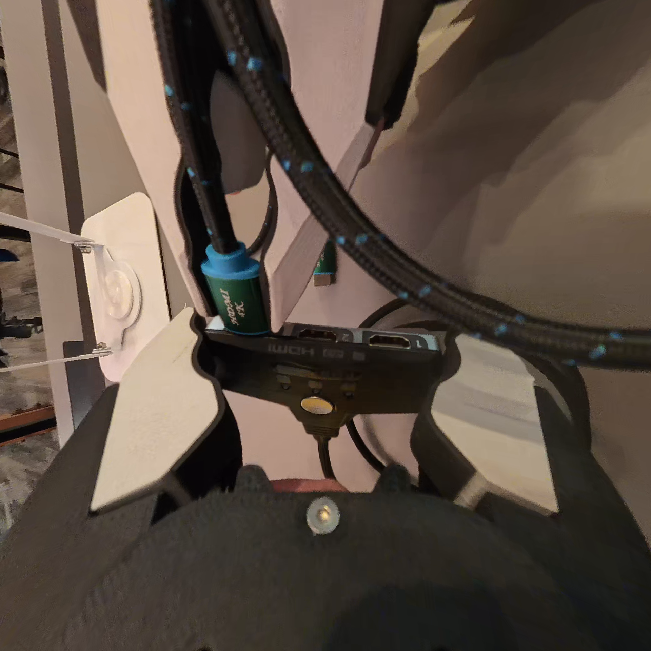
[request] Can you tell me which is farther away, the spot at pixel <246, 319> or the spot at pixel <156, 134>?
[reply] The spot at pixel <246, 319>
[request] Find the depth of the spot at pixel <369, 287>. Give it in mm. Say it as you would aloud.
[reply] Two hundred twelve millimetres
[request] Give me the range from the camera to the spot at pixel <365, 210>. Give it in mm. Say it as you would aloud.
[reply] Two hundred seven millimetres
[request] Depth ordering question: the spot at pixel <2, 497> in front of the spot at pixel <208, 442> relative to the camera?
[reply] No
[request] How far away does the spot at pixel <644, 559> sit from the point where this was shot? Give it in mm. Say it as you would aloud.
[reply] Forty-seven millimetres
